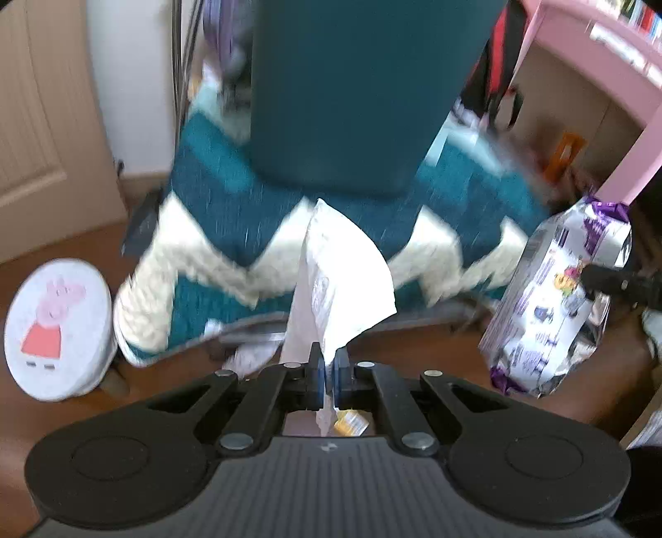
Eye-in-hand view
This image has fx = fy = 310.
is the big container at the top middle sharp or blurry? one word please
blurry

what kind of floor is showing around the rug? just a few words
brown wood-look floor

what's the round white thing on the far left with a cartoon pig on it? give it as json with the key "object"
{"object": "stool"}

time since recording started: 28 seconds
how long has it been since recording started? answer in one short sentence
it's been 28 seconds since recording started.

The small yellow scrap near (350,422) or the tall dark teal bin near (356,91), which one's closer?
That would be the tall dark teal bin.

